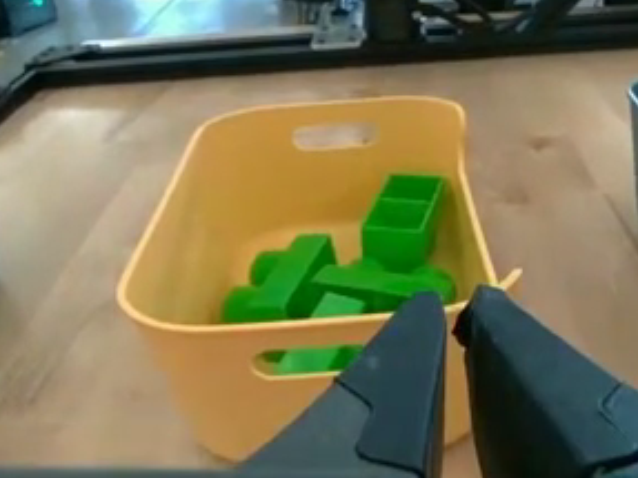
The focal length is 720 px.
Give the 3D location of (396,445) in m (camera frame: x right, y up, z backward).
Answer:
(0.007, -0.018, -0.064)

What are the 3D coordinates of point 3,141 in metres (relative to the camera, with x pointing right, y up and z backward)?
(-0.265, 0.083, -0.632)

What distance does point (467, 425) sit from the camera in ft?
0.904

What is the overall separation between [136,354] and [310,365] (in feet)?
0.422

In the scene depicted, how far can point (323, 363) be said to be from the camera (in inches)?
10.31

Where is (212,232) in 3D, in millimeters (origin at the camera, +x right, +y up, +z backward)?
(-53, 4, -372)

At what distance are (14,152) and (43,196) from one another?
0.106m

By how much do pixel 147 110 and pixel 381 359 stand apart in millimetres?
618

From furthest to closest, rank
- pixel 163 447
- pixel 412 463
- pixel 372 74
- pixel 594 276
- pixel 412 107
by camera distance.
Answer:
pixel 372 74, pixel 412 107, pixel 594 276, pixel 163 447, pixel 412 463

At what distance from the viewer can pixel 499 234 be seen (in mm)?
415

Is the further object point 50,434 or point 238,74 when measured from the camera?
point 238,74

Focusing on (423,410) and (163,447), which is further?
(163,447)

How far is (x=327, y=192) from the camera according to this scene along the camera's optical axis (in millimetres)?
423

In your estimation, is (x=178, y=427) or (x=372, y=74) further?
(x=372, y=74)

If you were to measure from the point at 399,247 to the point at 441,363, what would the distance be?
0.270 metres

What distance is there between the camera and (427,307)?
0.099 metres

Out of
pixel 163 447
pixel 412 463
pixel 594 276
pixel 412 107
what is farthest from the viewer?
pixel 412 107

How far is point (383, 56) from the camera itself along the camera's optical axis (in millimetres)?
712

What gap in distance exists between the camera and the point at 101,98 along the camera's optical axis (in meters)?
0.702

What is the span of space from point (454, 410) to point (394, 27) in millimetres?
521

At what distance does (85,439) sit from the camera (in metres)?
0.314

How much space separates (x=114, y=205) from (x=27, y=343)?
14.8 centimetres

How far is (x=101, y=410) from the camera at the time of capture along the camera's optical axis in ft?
1.078
